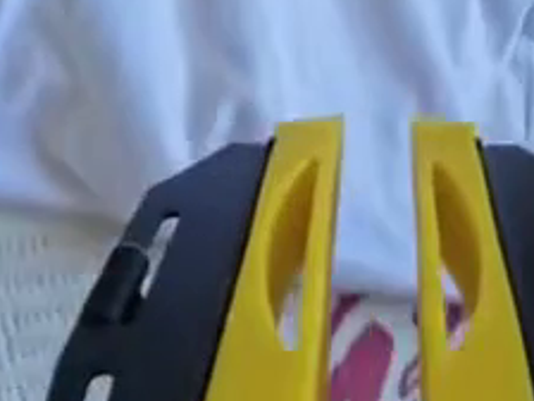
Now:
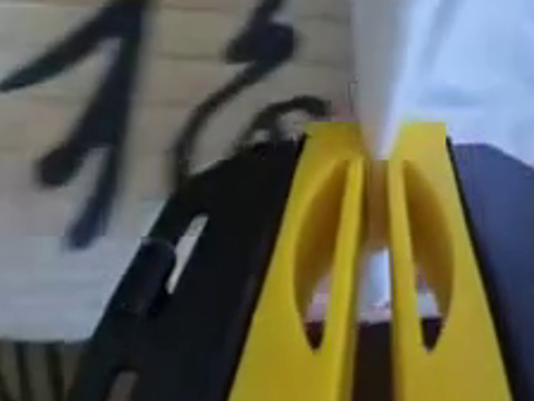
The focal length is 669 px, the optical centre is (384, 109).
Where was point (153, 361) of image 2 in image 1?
on the gripper
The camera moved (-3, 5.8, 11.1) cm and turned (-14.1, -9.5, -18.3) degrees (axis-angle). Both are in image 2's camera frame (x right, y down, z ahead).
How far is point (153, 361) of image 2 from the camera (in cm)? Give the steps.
Same point in image 1: it moves with the camera, so can't triangulate
Estimated depth: about 7.5 cm
